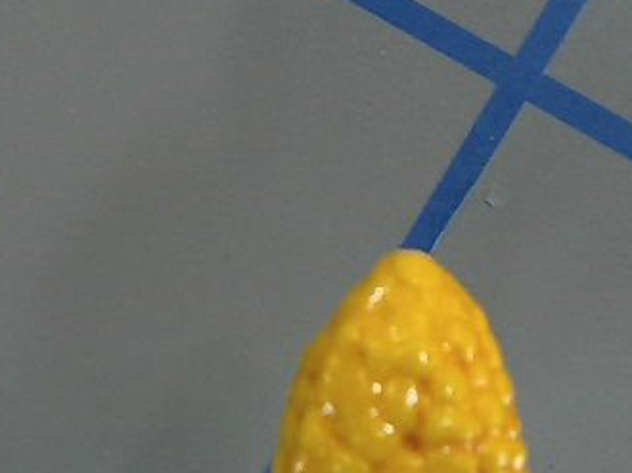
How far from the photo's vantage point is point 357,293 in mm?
169

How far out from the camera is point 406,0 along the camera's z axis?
27.6cm

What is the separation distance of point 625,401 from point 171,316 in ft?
0.488

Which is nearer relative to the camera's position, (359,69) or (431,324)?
(431,324)

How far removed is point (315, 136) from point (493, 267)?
0.071m

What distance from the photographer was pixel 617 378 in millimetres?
285

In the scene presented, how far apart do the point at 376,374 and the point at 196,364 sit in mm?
151

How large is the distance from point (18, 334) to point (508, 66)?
0.186 meters

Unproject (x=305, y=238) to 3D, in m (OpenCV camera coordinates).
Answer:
(-0.003, 0.001, 0.289)

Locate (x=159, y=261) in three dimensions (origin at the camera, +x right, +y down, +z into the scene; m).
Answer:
(-0.052, 0.008, 0.295)

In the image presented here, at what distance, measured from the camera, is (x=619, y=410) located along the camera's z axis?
0.286m

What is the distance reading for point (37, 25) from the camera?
28.9cm

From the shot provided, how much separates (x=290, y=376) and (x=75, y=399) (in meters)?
0.074

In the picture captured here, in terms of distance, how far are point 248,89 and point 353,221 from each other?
0.055 metres

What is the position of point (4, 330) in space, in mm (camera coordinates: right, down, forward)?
(-106, 32, 304)

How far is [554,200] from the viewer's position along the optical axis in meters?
0.280

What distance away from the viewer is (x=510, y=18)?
0.274 meters

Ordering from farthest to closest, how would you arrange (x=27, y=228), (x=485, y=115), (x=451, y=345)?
(x=27, y=228), (x=485, y=115), (x=451, y=345)

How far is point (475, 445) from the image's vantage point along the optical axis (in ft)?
0.509

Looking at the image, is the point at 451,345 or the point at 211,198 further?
the point at 211,198

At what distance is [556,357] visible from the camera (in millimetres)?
286

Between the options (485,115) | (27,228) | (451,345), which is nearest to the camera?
(451,345)

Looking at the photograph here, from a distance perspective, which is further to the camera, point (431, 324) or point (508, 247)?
point (508, 247)
